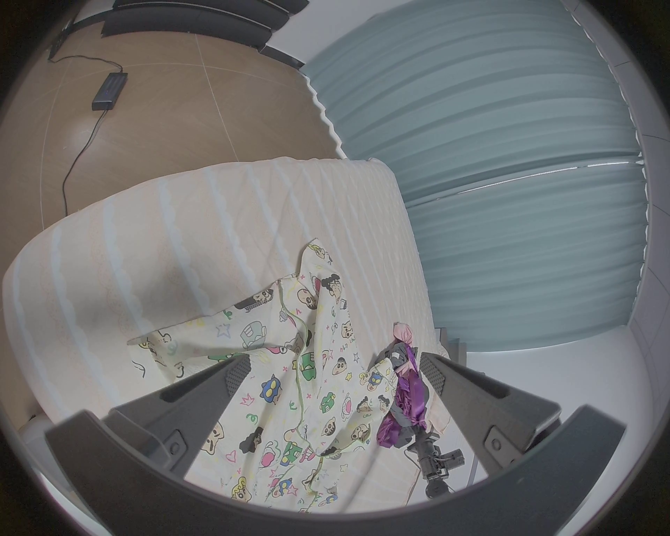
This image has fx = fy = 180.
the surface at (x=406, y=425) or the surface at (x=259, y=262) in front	surface at (x=259, y=262)
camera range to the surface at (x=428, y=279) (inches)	61
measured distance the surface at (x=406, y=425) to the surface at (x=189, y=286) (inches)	26
